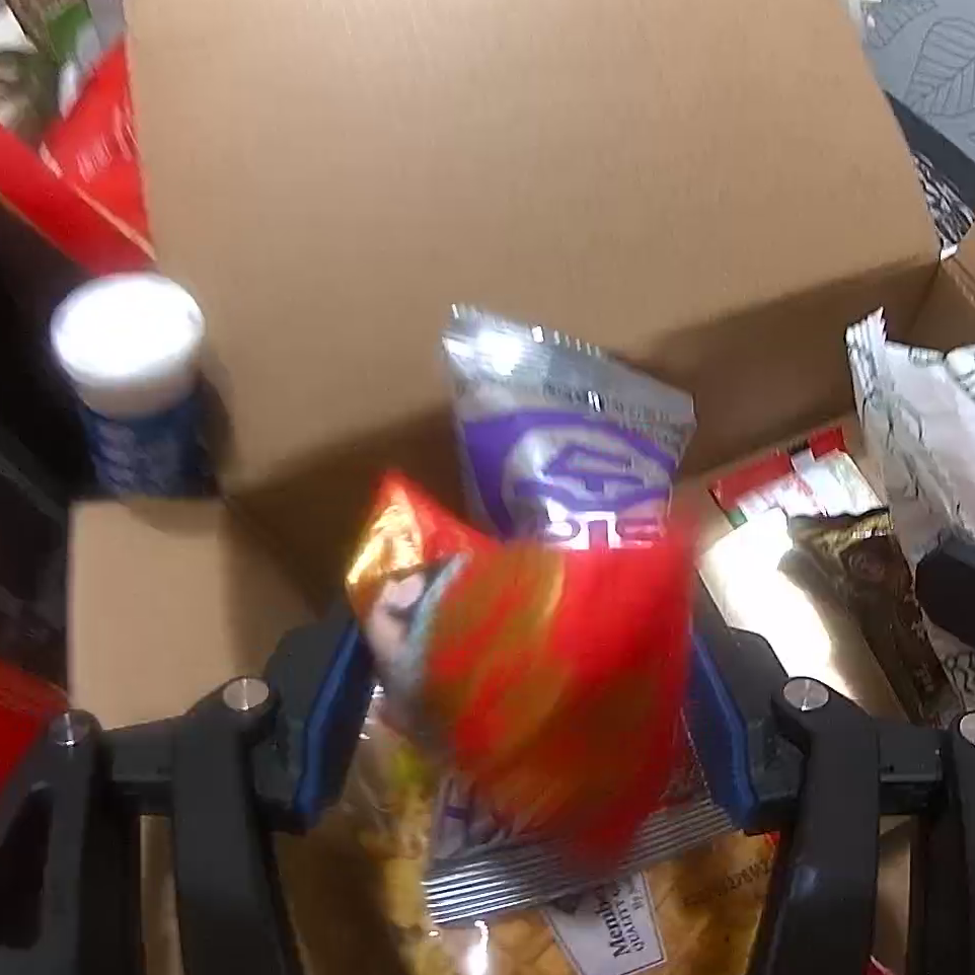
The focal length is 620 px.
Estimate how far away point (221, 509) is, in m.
0.14
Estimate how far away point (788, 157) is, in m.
0.16
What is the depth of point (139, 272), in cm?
13.7
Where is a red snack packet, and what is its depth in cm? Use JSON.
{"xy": [561, 669], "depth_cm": 7.6}
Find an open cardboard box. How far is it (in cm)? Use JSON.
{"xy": [502, 81], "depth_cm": 14.6}
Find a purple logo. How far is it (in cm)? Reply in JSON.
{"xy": [573, 436], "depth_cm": 12.3}
